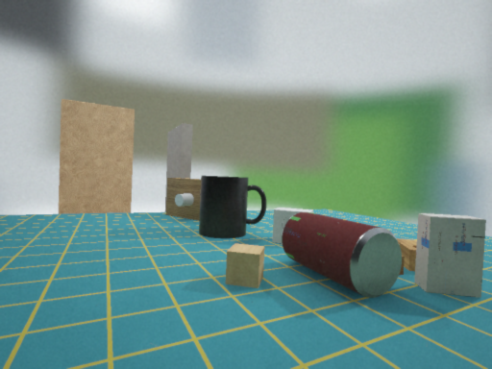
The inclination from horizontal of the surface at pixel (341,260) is 88 deg.
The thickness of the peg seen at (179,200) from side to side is 0.029 metres.
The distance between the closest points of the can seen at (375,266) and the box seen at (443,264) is 0.030 metres.
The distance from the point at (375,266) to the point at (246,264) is 0.119 metres.
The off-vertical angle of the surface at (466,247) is 0 deg.
